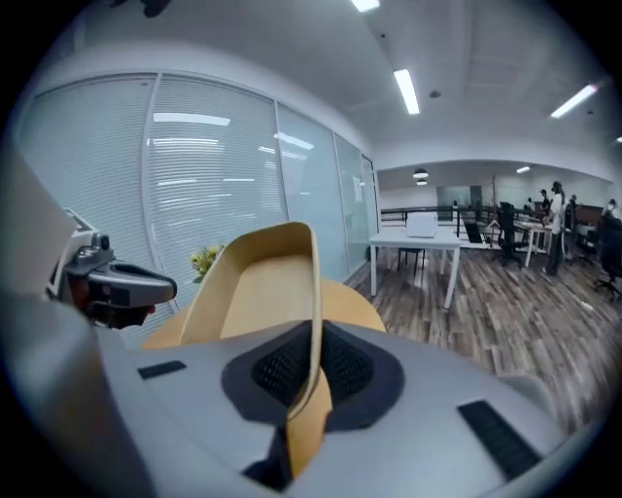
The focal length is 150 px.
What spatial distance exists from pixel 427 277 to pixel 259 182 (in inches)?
103.59

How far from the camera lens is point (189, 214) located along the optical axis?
745mm

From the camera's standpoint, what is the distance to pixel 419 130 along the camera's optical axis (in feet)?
8.551

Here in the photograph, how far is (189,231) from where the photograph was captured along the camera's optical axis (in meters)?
0.754

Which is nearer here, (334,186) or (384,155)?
(334,186)

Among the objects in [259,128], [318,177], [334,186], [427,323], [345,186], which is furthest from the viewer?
[345,186]

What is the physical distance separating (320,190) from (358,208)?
123.0cm

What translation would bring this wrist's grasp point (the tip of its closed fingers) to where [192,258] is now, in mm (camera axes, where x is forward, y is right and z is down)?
(376, -482, -10)

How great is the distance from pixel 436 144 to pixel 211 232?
15.273ft

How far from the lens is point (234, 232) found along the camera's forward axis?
0.997 meters

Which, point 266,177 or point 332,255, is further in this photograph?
point 332,255

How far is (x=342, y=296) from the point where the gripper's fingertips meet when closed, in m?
0.591

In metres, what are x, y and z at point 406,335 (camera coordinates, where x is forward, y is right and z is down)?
(1.111, 0.844, 0.814)

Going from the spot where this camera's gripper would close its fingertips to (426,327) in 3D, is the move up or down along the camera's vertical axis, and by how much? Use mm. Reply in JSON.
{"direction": "down", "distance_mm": 729}

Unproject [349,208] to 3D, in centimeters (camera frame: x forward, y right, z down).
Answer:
(240.9, 57.3, -65.9)

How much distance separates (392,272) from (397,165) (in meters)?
2.903

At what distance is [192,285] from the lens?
2.555ft

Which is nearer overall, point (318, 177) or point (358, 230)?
point (318, 177)

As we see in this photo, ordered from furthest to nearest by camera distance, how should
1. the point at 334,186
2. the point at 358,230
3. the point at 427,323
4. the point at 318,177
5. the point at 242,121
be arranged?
the point at 358,230 > the point at 334,186 > the point at 318,177 > the point at 427,323 > the point at 242,121

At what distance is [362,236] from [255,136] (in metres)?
2.581

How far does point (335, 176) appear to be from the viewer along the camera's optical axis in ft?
6.684

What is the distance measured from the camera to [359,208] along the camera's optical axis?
9.074 ft

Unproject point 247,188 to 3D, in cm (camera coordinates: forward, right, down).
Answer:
(104.5, -53.7, -46.5)

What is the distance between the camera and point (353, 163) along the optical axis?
252.1cm

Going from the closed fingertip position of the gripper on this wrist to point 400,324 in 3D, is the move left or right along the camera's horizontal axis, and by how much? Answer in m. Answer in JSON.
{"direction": "right", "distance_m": 0.870}

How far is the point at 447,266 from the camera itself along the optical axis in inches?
84.60

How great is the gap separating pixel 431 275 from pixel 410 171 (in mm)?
4126
